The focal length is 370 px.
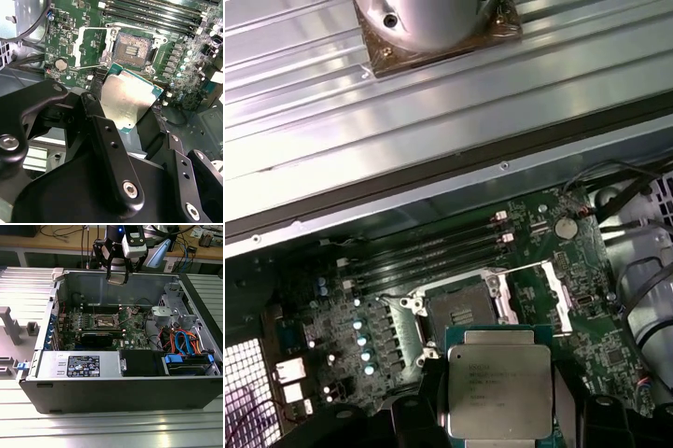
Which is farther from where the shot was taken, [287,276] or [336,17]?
[336,17]

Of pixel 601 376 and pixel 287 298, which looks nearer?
pixel 601 376

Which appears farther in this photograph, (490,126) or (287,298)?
(490,126)

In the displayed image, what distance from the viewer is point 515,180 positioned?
0.269 meters

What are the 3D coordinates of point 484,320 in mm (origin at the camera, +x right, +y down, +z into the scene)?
(31, 86, 327)

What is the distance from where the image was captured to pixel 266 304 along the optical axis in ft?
1.078

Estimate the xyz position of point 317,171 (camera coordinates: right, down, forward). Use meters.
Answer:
(-0.134, -0.054, 0.390)

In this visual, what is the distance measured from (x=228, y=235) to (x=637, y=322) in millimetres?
328

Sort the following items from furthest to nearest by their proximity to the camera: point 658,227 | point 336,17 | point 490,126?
point 336,17 → point 490,126 → point 658,227

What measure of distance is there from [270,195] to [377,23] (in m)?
0.202

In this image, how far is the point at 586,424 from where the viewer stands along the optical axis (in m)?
0.091

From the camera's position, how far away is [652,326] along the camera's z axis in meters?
0.326

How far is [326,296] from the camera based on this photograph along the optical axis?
0.348 metres

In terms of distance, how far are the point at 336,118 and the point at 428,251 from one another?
0.175 metres

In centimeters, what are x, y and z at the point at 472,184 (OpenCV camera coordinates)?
(1.3, -2.1, 19.5)

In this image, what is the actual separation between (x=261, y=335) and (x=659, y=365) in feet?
1.157

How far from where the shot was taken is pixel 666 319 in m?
0.326

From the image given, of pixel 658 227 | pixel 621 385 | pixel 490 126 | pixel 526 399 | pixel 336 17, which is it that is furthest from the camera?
pixel 336 17

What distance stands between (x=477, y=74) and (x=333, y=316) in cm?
27.7

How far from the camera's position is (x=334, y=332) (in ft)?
1.129

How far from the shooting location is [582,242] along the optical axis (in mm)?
330

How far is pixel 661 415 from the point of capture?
0.318 ft

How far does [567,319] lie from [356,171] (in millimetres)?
249
